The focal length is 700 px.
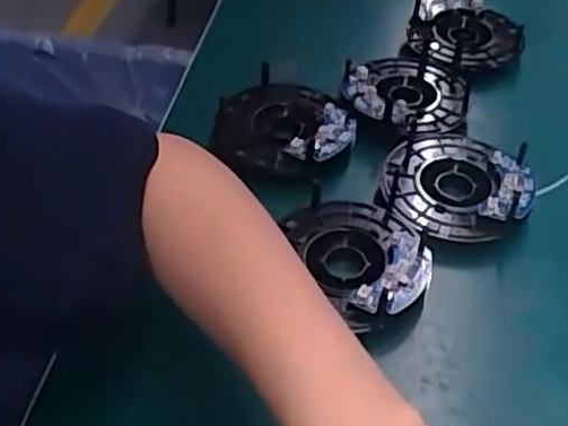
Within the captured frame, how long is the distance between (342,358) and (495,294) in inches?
7.74

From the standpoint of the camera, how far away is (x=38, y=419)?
0.334 meters

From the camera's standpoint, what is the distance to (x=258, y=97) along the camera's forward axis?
542 mm

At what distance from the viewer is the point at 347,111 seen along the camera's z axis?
524 millimetres

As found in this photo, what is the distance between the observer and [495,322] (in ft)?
1.375

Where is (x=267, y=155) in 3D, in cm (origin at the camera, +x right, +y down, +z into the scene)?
(-1.2, -4.1, 50.2)

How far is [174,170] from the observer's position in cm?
34.0

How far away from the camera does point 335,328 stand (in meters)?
0.288

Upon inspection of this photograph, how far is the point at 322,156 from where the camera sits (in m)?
0.491

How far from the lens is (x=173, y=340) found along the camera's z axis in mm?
333

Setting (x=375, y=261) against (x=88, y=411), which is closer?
(x=88, y=411)

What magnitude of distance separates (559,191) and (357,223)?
15.7 cm

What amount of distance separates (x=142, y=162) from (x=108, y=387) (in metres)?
0.107

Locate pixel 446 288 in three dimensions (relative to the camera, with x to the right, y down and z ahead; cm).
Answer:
(10.4, 4.8, 44.5)

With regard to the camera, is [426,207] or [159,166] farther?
[426,207]

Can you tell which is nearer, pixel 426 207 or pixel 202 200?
pixel 202 200

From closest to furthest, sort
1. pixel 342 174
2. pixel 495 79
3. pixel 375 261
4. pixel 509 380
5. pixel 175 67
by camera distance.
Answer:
1. pixel 509 380
2. pixel 375 261
3. pixel 342 174
4. pixel 495 79
5. pixel 175 67

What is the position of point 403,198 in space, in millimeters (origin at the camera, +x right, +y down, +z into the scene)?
(81, -10, 472)

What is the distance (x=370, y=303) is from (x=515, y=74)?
0.904ft

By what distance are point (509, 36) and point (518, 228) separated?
228mm

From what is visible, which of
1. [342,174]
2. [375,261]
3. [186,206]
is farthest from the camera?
[342,174]

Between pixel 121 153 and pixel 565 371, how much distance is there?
10.69 inches

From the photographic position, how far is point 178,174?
13.35 inches
